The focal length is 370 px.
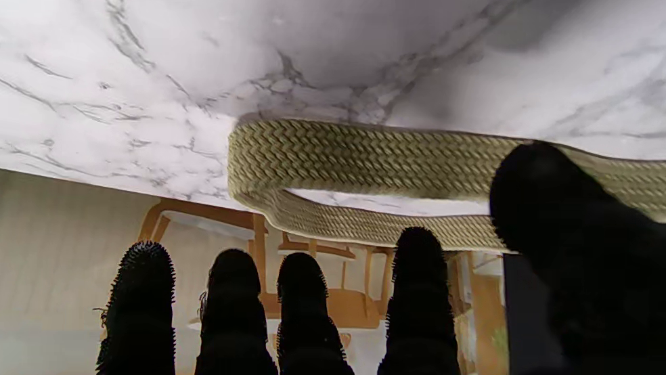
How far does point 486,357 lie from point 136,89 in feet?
3.010

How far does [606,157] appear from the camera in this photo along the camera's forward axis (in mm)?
191

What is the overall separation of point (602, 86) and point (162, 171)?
10.46 inches

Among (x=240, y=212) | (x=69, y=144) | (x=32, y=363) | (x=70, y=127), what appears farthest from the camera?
(x=240, y=212)

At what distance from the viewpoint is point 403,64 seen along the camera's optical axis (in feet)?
0.418

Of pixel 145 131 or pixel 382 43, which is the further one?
pixel 145 131

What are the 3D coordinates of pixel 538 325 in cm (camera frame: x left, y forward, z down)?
(-18.5, 34.9, 12.4)

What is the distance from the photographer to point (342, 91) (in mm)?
147

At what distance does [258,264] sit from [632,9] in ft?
1.513

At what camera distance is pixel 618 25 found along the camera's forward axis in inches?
4.12

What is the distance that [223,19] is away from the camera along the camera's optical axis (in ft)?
0.354

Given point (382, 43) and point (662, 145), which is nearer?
point (382, 43)

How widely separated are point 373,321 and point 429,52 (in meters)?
0.561

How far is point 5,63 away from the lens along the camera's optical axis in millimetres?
137

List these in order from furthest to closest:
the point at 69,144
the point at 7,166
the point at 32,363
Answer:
the point at 32,363 > the point at 7,166 > the point at 69,144

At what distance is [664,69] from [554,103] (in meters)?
0.034

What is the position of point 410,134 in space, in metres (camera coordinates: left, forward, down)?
(-0.033, 0.162, -0.023)

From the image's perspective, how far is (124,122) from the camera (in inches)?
7.40

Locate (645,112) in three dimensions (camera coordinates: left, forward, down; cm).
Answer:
(-12.5, 15.2, -3.0)

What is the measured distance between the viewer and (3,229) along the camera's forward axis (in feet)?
1.085

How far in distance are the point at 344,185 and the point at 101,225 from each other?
34.6 cm

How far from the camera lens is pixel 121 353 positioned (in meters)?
0.088

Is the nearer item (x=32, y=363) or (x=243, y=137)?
(x=243, y=137)
